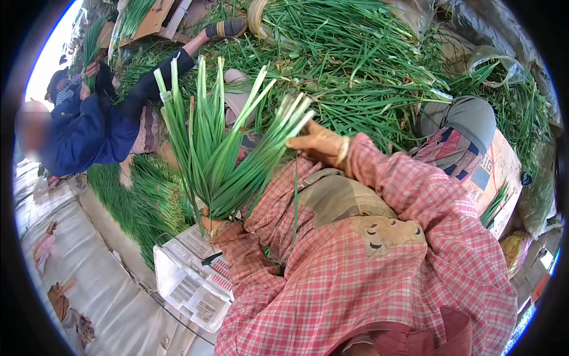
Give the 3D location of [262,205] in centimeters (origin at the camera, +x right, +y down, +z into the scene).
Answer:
(-5.3, 5.1, 33.7)

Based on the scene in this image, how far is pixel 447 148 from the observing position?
0.821ft

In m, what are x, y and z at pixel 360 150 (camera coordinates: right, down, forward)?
(0.117, -0.048, 0.288)

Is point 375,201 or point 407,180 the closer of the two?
point 407,180

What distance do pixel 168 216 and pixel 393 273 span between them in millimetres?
946

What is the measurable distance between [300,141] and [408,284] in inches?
10.24

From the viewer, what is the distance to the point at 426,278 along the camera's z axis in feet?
0.483

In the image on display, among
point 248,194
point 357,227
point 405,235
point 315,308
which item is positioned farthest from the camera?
point 248,194

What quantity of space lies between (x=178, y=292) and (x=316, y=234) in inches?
47.23

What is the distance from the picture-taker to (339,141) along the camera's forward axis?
0.300m

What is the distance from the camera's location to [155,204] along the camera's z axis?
744 mm

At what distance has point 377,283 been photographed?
0.504 ft

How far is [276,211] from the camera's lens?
1.133ft

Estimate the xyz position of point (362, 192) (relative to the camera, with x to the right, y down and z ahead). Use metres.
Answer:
(0.114, 0.022, 0.276)

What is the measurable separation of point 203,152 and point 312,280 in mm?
259

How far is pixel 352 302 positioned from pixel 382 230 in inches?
3.66

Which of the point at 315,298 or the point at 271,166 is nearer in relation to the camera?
the point at 315,298

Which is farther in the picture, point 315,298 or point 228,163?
point 228,163

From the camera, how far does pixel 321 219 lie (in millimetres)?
301

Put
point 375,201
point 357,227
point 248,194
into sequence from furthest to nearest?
point 248,194, point 375,201, point 357,227

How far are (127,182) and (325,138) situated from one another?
57.38 inches

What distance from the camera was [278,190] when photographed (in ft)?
1.106

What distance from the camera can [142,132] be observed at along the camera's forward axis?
641 mm
